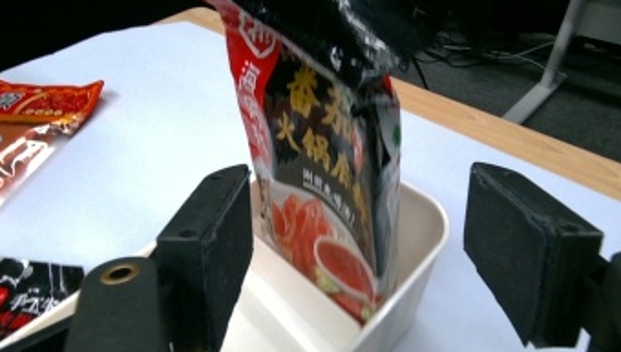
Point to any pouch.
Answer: (x=324, y=128)
